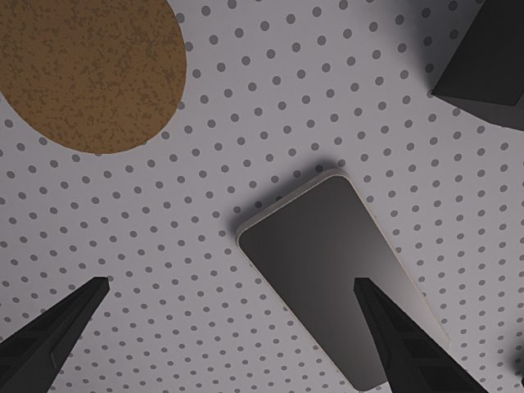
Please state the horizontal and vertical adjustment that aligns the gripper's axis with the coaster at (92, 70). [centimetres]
Shift it 7.2 centimeters left and 6.4 centimeters up.
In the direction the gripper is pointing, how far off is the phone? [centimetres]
7.9 centimeters.
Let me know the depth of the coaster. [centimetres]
It's roughly 16.1 centimeters from the lens.
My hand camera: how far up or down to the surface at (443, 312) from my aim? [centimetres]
Should be 8.7 centimeters down.
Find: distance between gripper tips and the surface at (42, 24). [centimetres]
About 14.7 centimeters.
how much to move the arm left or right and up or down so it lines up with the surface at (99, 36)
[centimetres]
Shift it 6.6 centimeters left and 7.9 centimeters up.
